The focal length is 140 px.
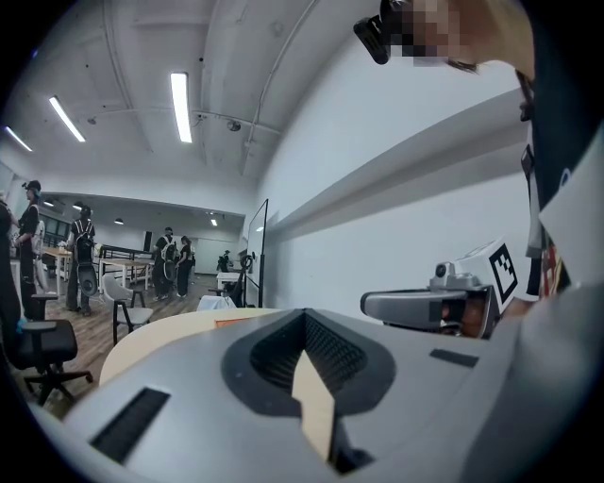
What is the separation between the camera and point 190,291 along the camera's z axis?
11.362 feet

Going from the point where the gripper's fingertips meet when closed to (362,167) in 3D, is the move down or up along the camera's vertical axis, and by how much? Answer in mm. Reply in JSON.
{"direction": "up", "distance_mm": 358}

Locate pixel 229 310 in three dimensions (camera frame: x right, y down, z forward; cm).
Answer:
(-48.4, 46.8, 83.7)

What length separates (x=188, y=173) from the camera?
2.56 m

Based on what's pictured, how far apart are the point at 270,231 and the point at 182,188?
253.3 centimetres

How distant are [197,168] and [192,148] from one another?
18.86 inches

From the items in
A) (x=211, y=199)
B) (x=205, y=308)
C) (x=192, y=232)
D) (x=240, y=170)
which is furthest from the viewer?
(x=192, y=232)

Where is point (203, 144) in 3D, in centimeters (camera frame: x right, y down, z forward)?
(-201.1, -196.0, 222.4)

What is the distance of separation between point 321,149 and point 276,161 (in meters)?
1.35

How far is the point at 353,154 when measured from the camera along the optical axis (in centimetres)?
56.7

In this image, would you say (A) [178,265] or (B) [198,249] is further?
(B) [198,249]

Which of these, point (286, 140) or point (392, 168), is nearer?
point (392, 168)

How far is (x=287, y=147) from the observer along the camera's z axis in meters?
1.53

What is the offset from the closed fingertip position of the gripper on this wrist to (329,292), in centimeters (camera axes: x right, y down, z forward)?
(16.5, 27.5, 74.7)

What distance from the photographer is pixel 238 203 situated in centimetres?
307.9

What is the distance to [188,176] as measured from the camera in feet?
8.41

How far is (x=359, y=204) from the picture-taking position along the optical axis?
733mm

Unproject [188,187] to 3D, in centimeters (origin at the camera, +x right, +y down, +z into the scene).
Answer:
(-253.3, -119.6, 256.0)

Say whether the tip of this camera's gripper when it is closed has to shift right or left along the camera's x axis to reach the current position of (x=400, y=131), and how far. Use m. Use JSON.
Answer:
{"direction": "right", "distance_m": 0.328}

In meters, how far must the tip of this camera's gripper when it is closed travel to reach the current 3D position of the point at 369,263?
0.61

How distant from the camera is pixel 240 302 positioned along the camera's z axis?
159.3 centimetres

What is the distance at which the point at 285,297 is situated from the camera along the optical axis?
1456 mm

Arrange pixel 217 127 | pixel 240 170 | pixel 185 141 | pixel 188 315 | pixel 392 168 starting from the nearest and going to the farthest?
pixel 392 168
pixel 188 315
pixel 185 141
pixel 217 127
pixel 240 170

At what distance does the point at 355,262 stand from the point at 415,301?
643 millimetres

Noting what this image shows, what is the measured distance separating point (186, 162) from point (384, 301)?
4146 millimetres

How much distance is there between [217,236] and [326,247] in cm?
515.6

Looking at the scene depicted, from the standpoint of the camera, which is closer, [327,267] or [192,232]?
[327,267]
